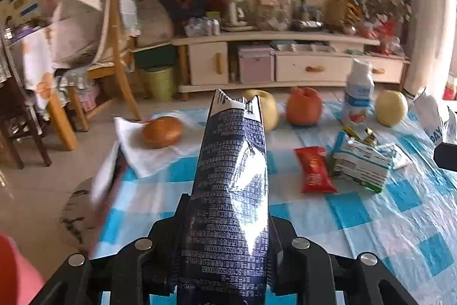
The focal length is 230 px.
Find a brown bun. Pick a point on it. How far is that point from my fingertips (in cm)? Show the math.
Where the fingertips would meet: at (225, 203), depth ≈ 13.1 cm
Brown bun: at (163, 131), depth ≈ 39.4 cm
Forward = object depth - fingertip depth = 39.4 - 13.1 = 26.3 cm
Right of the fingertips ≈ -11.0 cm
Down from the fingertips ≈ -5.6 cm
Distance = sqrt(forward^2 + right^2 + down^2) = sqrt(26.3^2 + (-11.0)^2 + (-5.6)^2) = 29.1 cm
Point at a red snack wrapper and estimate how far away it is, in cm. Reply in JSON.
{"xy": [311, 158], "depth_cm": 31.0}
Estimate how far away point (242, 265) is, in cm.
7.0
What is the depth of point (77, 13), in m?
0.93
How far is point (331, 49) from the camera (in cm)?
134.7
